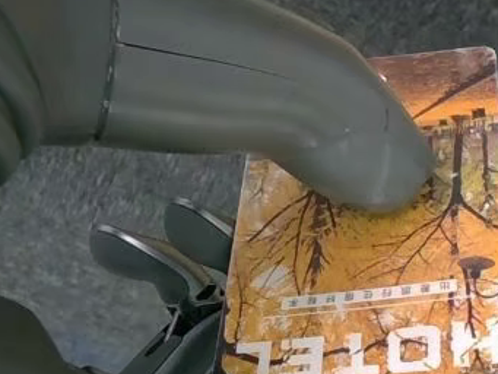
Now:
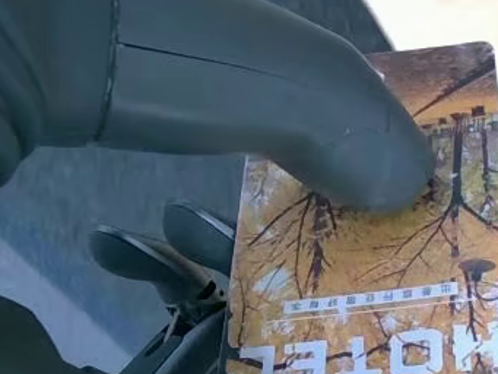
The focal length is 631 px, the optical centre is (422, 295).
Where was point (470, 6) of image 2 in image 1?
out of view
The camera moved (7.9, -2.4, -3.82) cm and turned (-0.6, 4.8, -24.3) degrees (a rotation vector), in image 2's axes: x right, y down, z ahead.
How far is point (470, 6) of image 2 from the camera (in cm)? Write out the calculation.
Same point in image 1: out of view, so can't triangulate
Depth: about 23.6 cm
